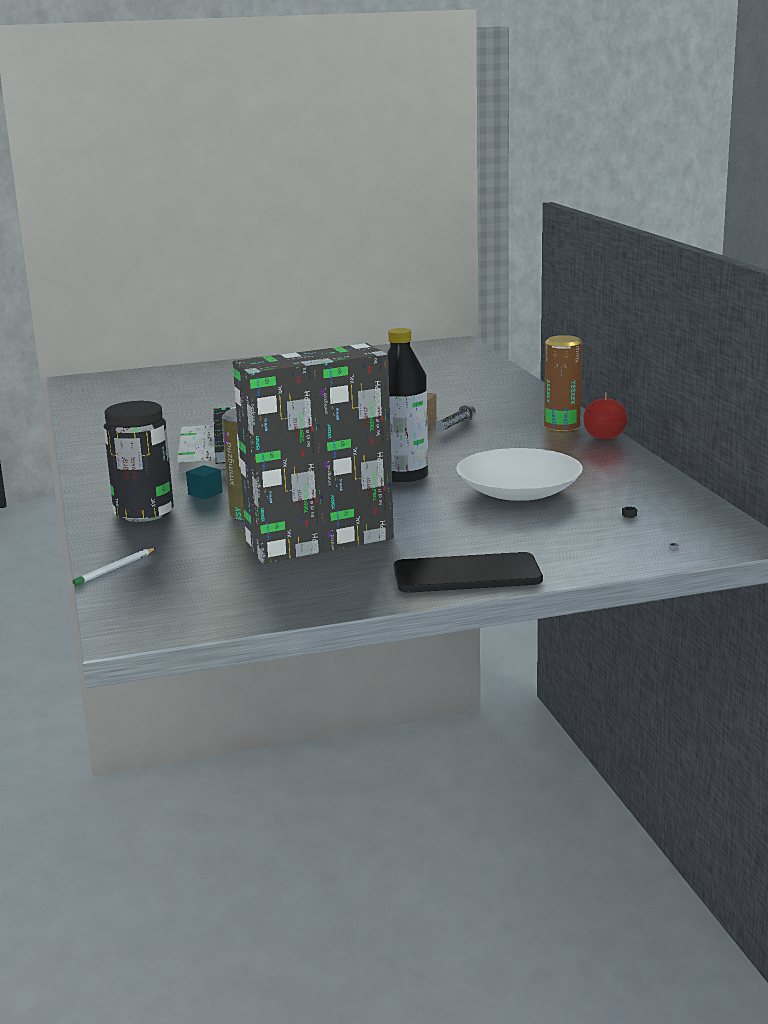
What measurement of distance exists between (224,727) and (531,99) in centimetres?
308.4

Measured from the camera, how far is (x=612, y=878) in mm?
2216

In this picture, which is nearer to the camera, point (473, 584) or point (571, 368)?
point (473, 584)

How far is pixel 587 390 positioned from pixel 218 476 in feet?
2.96

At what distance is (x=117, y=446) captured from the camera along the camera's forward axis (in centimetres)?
156.4

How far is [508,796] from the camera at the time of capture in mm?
2457

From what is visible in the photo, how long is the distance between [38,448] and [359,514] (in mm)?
2782

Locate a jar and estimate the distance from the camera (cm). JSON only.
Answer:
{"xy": [138, 461], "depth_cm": 156.7}

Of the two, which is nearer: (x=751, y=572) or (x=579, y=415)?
(x=751, y=572)

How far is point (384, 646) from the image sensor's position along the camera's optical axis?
8.689 feet

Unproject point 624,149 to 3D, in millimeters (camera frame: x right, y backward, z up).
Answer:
(960, -5157, 1448)

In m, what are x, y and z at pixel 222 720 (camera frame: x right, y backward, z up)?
(-0.326, -2.606, -0.421)

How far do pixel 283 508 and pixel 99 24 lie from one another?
108.9 cm

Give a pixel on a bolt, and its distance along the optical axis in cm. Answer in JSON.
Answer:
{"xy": [457, 417], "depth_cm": 191.5}

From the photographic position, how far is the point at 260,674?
2.59m

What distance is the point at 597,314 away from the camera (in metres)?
2.26

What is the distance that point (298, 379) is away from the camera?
1.41 meters

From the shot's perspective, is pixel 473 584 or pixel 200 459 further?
pixel 200 459

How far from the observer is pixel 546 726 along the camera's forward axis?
2.69 metres
